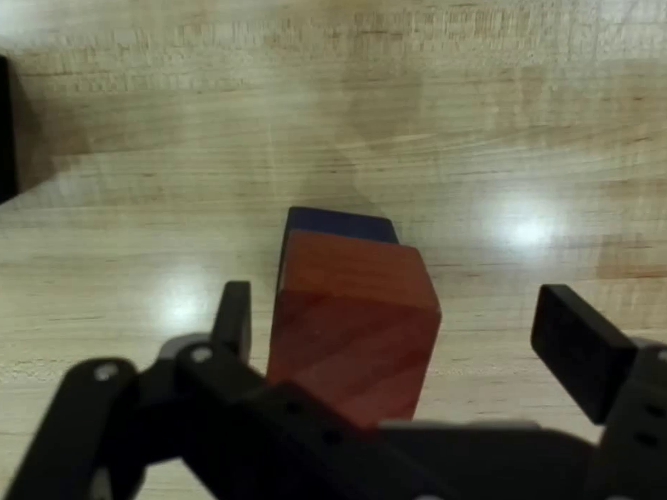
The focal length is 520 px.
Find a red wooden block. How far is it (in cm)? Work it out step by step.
Position in the image: (355, 337)
Endpoints: (273, 316), (432, 345)
Apparent size = sqrt((432 - 273)**2 + (345 - 316)**2) = 162 px
Physical size ~ 5.0 cm
Distance from the camera = focal length * physical size / apparent size = 520 * 5.0 / 162 = 16.0 cm
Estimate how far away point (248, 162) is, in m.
0.24
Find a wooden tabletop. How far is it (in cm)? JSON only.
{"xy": [483, 329], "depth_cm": 27.1}
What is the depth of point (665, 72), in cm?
21.8
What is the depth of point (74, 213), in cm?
26.0
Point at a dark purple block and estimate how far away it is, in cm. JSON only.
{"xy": [341, 224], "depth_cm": 23.4}
